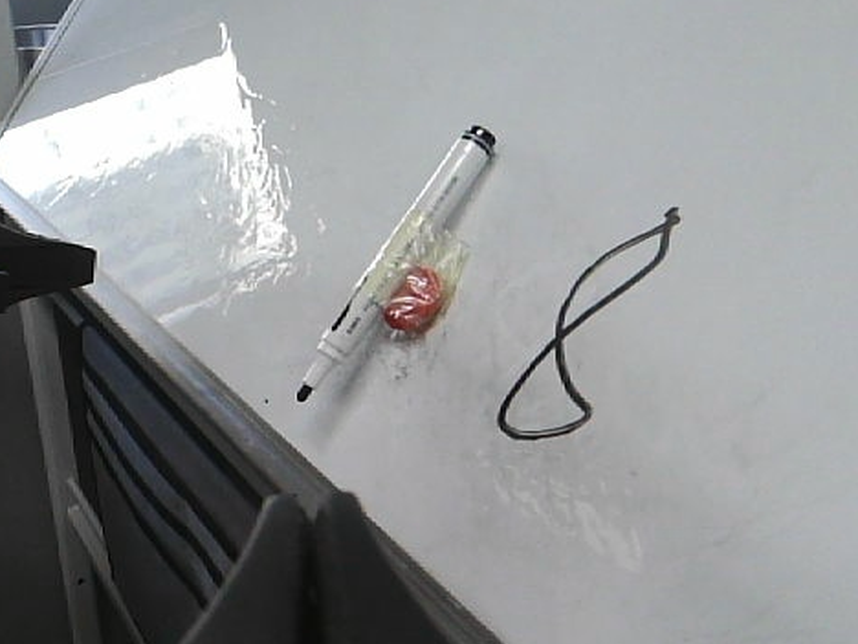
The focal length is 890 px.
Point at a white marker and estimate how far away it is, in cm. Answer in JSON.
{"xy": [472, 153], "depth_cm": 38.2}
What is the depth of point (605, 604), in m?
0.274
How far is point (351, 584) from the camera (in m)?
0.087
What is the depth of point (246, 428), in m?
0.430
